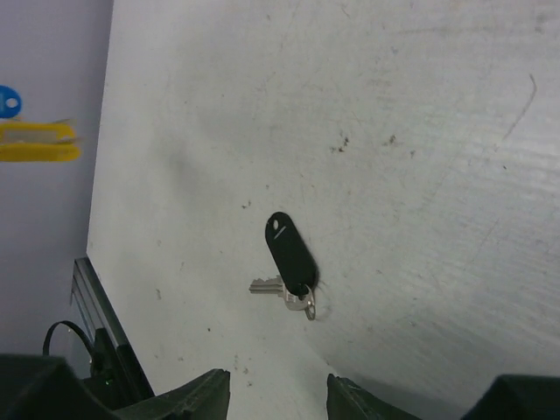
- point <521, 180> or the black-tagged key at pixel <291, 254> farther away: the black-tagged key at pixel <291, 254>
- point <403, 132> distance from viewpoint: 127 millimeters
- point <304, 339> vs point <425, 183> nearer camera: point <425, 183>
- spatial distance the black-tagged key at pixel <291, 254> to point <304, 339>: 42 millimeters
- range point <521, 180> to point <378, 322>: 72 millimeters
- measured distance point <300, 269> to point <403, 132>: 78 millimeters
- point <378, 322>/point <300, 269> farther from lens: point <300, 269>
